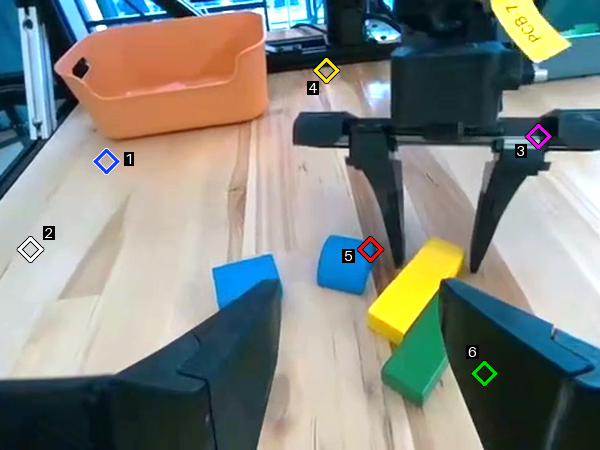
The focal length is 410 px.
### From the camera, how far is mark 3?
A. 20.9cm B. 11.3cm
A

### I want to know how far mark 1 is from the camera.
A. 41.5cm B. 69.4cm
A

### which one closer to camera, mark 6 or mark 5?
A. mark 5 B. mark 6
B

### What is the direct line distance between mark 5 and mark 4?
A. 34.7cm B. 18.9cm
A

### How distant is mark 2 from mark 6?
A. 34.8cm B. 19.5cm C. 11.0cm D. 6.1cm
A

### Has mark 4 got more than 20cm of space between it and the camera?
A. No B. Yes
B

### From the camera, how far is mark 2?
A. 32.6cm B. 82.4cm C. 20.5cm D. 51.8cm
A

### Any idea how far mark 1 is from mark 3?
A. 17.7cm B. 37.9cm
B

